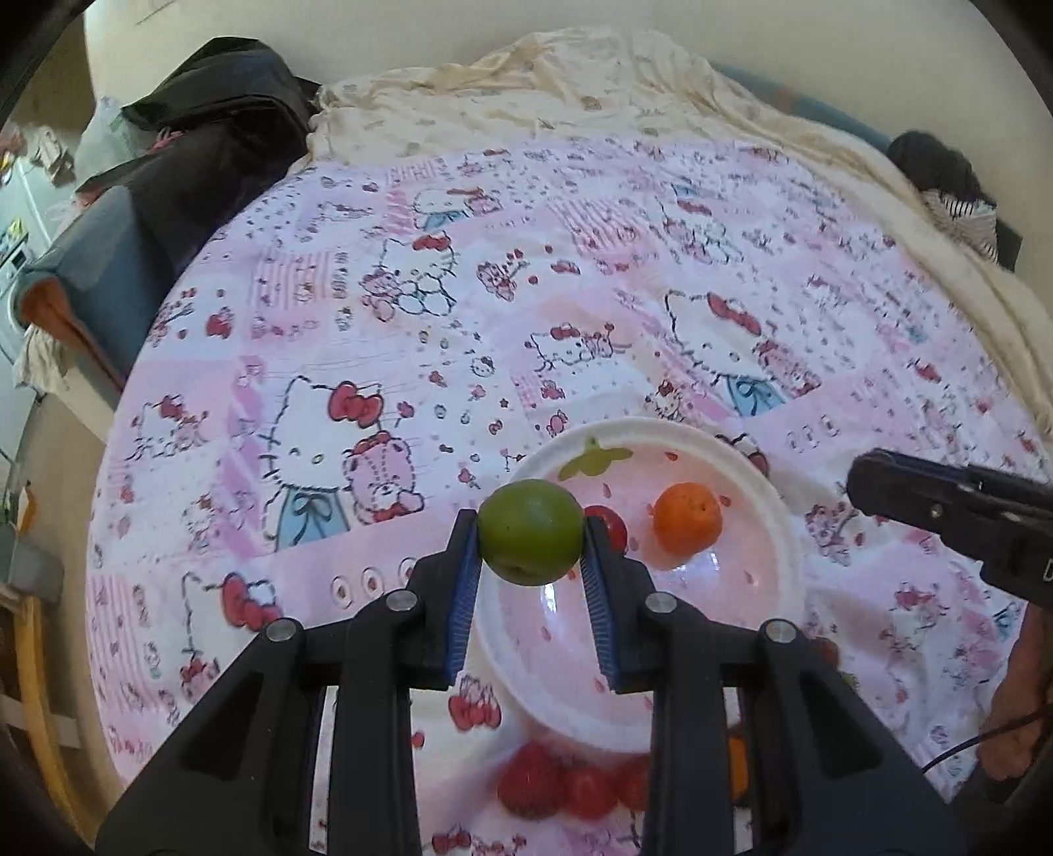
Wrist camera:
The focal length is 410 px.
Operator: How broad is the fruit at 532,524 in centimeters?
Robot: roughly 2.9 cm
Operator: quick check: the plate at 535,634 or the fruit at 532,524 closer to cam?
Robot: the fruit
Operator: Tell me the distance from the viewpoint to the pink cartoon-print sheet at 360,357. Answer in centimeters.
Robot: roughly 28.7 cm
